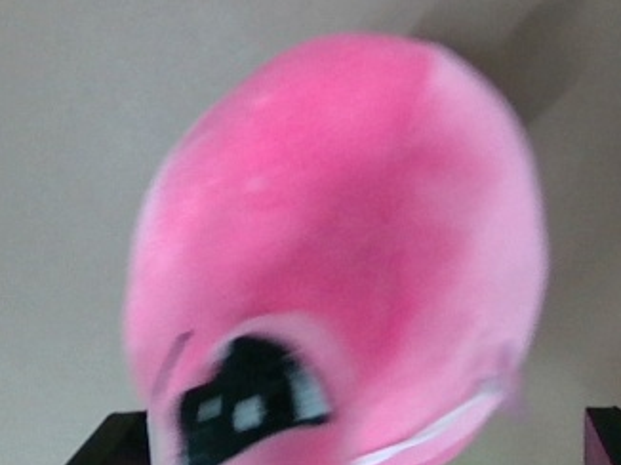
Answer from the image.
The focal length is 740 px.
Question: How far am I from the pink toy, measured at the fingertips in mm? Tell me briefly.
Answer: Approximately 110 millimeters.

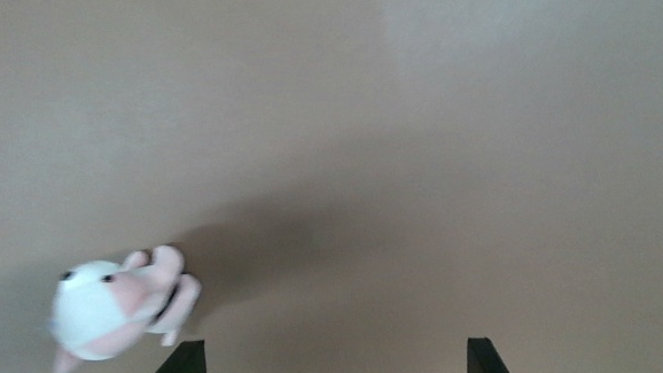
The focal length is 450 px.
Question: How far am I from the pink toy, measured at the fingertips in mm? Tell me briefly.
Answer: Approximately 434 millimeters.

